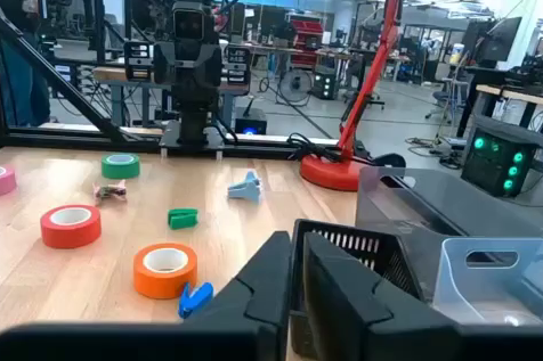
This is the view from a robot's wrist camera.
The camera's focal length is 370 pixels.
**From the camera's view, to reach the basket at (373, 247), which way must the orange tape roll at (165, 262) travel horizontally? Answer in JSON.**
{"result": "right"}

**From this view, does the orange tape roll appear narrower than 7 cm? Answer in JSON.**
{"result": true}

